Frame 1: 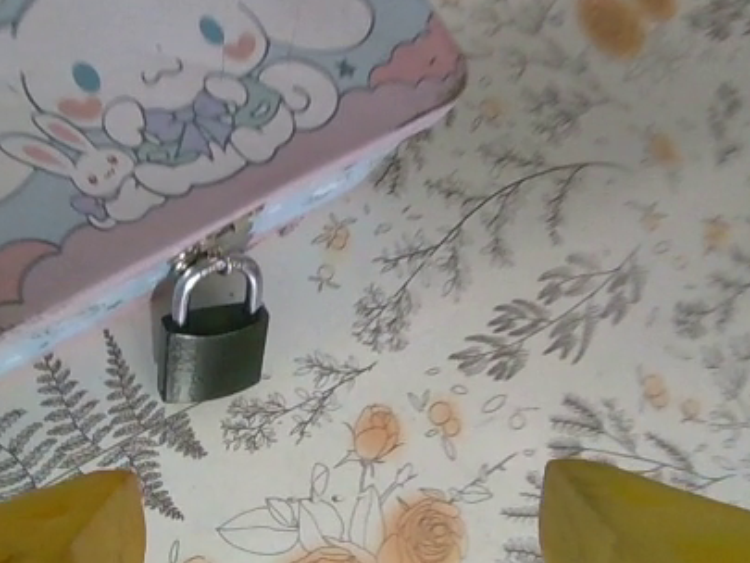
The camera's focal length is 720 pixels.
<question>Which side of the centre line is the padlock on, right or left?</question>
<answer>left</answer>
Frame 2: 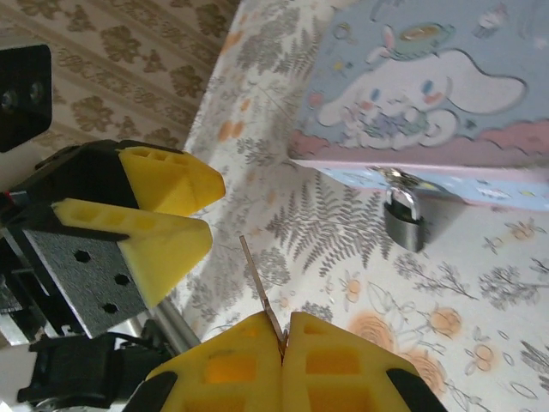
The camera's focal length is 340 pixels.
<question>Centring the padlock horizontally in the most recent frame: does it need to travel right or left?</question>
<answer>left</answer>
